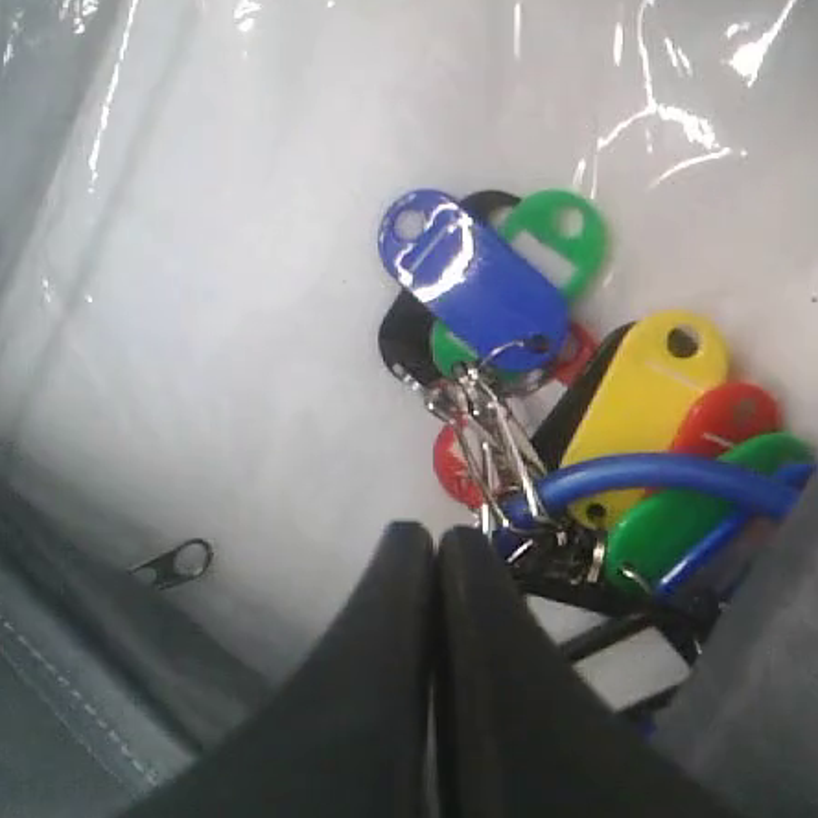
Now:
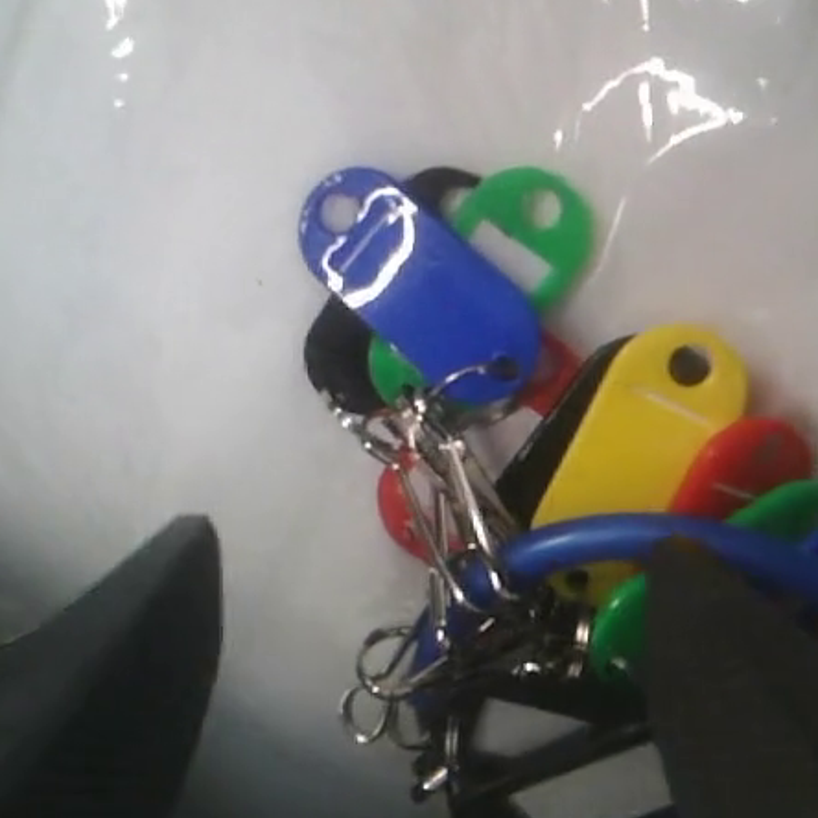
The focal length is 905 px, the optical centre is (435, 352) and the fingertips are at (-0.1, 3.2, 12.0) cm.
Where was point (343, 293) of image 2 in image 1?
[413, 288]
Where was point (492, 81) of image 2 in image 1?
[530, 124]
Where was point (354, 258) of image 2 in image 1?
[422, 260]
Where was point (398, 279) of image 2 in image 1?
[458, 276]
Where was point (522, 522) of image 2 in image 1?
[552, 468]
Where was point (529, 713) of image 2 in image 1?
[560, 608]
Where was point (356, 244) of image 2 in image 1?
[423, 248]
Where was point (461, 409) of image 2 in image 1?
[505, 379]
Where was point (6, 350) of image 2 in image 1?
[141, 331]
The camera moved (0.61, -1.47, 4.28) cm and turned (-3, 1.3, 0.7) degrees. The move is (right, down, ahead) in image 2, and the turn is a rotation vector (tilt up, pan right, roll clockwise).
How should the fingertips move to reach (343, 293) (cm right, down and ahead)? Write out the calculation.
Same point in image 1: (413, 288)
Lens distortion: small
With the camera's turn undone = (413, 288) rotated by (3, -1.3, -0.7) degrees = (391, 240)
Shift in y = 240 − 293 = -53 px
Pixels from centre = 240 − 352 = -112 px
Depth = (focal length × move down − pixels from centre × move ahead) / shift = (905 × (-1.47) − (-112) × 4.28) / (-53) = (-1330.35 − (-479.36)) / (-53) = -850.99 / (-53) = 16.1 cm
Right of the camera = (x − centre x) × depth / focal length = (343 − 435) × 16.1 / 905 = -1.6 cm
Down from the camera = (y − centre y) × depth / focal length = (293 − 352) × 16.1 / 905 = -1.0 cm
Offset = (right, down, depth) − fingertips = (-1.6, -1.0, 16.1) − (-0.1, 3.2, 12.0) = (-1.5, -4.2, 4.1) cm
Would the fingertips close on that exact spot? no
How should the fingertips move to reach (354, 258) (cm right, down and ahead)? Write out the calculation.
Same point in image 1: (422, 260)
Lens distortion: small
With the camera's turn undone = (422, 260) rotated by (3, -1.3, -0.7) degrees = (400, 212)
Shift in x = 400 − 354 = 46 px
Pixels from centre = 400 − 435 = -35 px
Depth = (focal length × move right − pixels from centre × move ahead) / shift = (905 × 0.61 − (-35) × 4.28) / 46 = (552.05 − (-149.8)) / 46 = 701.85 / 46 = 15.3 cm
Right of the camera = (x − centre x) × depth / focal length = (354 − 435) × 15.3 / 905 = -1.4 cm
Down from the camera = (y − centre y) × depth / focal length = (258 − 352) × 15.3 / 905 = -1.6 cm
Offset = (right, down, depth) − fingertips = (-1.4, -1.6, 15.3) − (-0.1, 3.2, 12.0) = (-1.3, -4.8, 3.3) cm
Would the fingertips close on that exact spot? no
